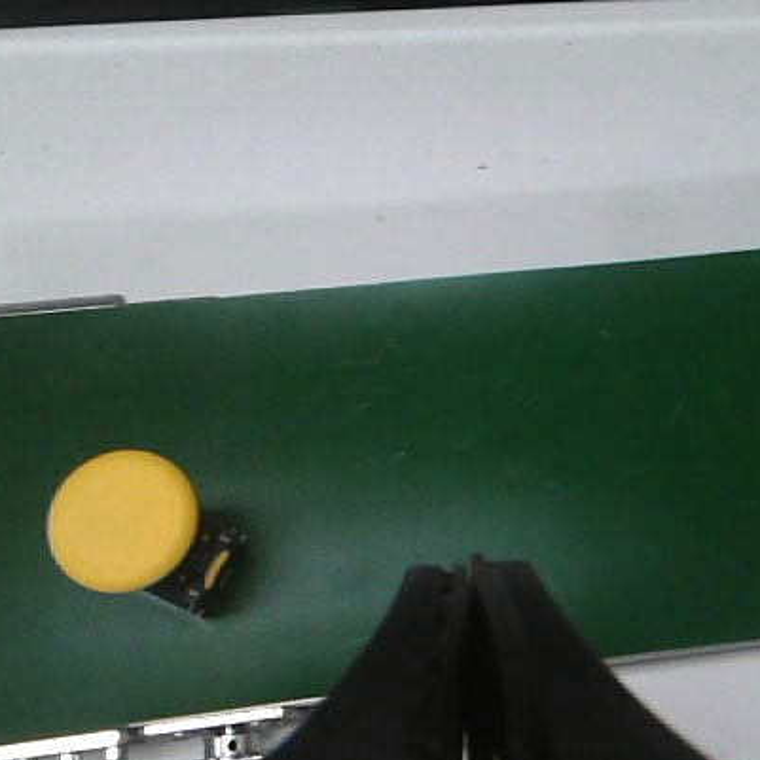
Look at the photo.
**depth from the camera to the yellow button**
approximately 0.263 metres

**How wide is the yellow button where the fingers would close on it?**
approximately 0.041 metres

